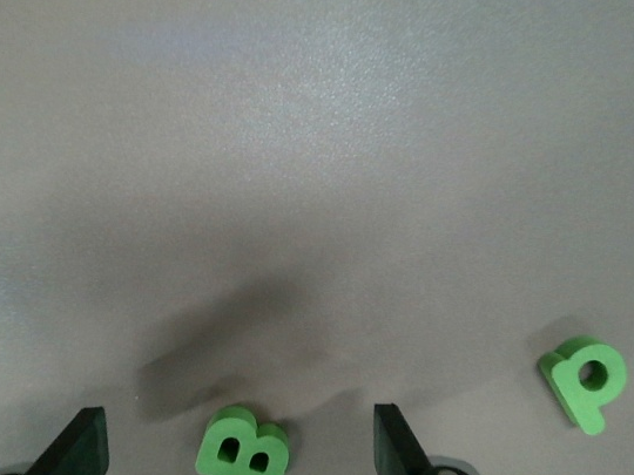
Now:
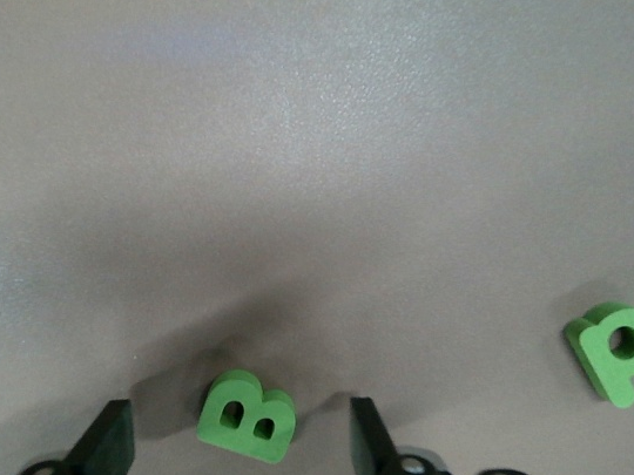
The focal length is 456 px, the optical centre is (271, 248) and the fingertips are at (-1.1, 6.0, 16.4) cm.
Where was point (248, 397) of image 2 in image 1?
[243, 434]
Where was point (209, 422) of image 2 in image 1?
[208, 457]
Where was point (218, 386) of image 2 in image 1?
[216, 423]
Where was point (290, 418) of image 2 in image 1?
[284, 452]
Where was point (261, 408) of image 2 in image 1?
[256, 443]
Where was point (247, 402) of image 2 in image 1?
[242, 438]
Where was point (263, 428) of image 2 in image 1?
[258, 462]
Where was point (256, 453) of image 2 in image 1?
out of view
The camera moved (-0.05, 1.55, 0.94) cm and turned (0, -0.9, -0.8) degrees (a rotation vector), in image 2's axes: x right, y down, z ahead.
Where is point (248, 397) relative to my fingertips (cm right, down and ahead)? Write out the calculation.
In image 1: (243, 434)
Lens distortion: small
With the camera's turn undone = (243, 434) rotated by (0, 0.9, 0.8) degrees = (248, 433)
Disparity in y = 433 - 397 = 36 px
Pixels from centre = 433 - 248 = 185 px
Depth = (focal length × move down - pixels from centre × move ahead) / disparity = (456 × 1.55 - 185 × 0.94) / 36 = (706.8 - 173.9) / 36 = 532.9 / 36 = 14.8 cm
Right of the camera = (x - centre x) × depth / focal length = (248 - 271) × 14.8 / 456 = -0.7 cm
Down from the camera = (y - centre y) × depth / focal length = (397 - 248) × 14.8 / 456 = 4.8 cm
Offset = (right, down, depth) - fingertips = (-0.7, 4.8, 14.8) - (-1.1, 6.0, 16.4) = (0.4, -1.2, -1.6) cm
Is that point where the fingertips would close? maybe
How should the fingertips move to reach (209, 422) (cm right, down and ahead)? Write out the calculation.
In image 1: (208, 457)
Lens distortion: small
With the camera's turn undone = (208, 457) rotated by (0, 0.9, 0.8) degrees = (212, 456)
Disparity in y = 456 - 422 = 34 px
Pixels from centre = 456 - 248 = 208 px
Depth = (focal length × move down - pixels from centre × move ahead) / disparity = (456 × 1.55 - 208 × 0.94) / 34 = (706.8 - 195.52) / 34 = 511.28 / 34 = 15.0 cm
Right of the camera = (x - centre x) × depth / focal length = (209 - 271) × 15.0 / 456 = -2.0 cm
Down from the camera = (y - centre y) × depth / focal length = (422 - 248) × 15.0 / 456 = 5.7 cm
Offset = (right, down, depth) - fingertips = (-2.0, 5.7, 15.0) - (-1.1, 6.0, 16.4) = (-0.9, -0.3, -1.4) cm
Is that point where the fingertips would close? yes
